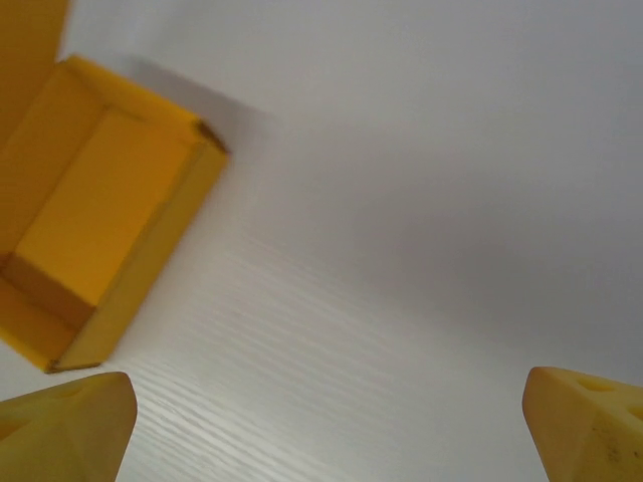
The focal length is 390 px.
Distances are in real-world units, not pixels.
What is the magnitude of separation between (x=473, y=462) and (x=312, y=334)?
0.329 ft

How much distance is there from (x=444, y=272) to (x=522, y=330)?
4.8cm

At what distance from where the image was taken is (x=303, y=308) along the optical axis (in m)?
0.22

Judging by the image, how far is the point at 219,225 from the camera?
23.3 centimetres

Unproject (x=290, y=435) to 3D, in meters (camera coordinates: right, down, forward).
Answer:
(-0.017, 0.102, 0.205)

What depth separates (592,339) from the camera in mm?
192

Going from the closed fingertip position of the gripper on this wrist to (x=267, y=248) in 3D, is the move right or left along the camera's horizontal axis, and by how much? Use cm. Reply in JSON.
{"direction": "left", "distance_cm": 3.3}

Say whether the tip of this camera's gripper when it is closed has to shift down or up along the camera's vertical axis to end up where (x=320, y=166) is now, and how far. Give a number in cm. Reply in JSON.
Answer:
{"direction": "up", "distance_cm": 7.9}

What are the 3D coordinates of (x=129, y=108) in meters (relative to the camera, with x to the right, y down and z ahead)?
(-0.123, -0.083, 0.247)

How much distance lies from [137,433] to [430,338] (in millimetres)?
170

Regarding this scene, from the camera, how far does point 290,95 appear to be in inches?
9.55

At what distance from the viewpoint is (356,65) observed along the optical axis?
9.45 inches

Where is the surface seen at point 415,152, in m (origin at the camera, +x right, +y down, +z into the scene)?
(0.052, -0.050, 0.224)

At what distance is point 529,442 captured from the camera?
0.19 m

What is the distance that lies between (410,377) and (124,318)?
0.532 ft

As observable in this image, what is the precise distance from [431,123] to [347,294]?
4.33 inches

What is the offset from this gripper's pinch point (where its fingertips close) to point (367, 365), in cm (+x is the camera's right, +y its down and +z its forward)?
(2.2, 3.0, 11.2)

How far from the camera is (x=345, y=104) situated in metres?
0.24

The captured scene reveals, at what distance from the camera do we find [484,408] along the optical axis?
19.3 centimetres

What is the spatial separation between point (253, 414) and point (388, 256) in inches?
4.40

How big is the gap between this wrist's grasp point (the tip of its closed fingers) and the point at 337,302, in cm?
12.1

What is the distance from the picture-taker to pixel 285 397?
209mm
